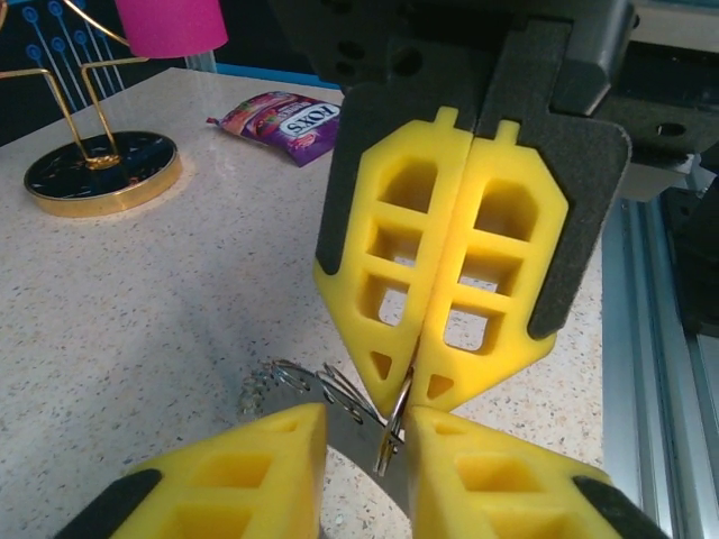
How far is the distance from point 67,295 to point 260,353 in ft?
0.58

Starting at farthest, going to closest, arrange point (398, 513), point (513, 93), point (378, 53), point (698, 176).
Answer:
point (698, 176), point (398, 513), point (378, 53), point (513, 93)

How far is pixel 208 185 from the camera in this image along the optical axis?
18.65 inches

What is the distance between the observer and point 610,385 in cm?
29.1

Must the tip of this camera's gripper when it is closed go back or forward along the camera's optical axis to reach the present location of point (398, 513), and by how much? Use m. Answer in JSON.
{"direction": "forward", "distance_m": 0.135}

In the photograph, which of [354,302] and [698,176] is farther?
[698,176]

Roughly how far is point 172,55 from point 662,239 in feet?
1.50

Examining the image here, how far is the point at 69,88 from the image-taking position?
24.31 inches

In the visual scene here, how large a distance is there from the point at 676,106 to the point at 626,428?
0.24m

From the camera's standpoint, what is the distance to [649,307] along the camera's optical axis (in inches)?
13.59

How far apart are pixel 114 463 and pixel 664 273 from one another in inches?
16.84

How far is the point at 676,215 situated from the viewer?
0.41 metres

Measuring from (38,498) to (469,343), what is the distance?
0.896ft

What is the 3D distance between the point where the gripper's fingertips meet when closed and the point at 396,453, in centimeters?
1.2

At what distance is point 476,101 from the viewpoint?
80mm

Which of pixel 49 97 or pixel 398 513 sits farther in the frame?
pixel 49 97

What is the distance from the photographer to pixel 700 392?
0.28m

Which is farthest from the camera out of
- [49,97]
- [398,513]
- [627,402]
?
[49,97]

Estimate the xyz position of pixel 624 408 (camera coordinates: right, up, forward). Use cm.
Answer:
(16.9, -8.9, 27.7)

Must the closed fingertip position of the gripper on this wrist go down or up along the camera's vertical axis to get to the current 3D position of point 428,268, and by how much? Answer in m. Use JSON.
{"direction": "up", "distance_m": 0.034}

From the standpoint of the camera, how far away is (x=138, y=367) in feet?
0.98

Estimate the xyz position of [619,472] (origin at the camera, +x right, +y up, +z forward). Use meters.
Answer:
(0.147, -0.115, 0.245)

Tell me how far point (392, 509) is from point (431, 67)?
222mm

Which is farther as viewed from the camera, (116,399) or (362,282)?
(116,399)

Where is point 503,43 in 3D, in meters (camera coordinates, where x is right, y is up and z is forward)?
(0.025, 0.039, 0.076)

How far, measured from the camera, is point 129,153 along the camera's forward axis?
0.49 metres

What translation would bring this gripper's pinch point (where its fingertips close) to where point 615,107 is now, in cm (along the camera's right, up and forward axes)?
(5.5, 7.0, 0.3)
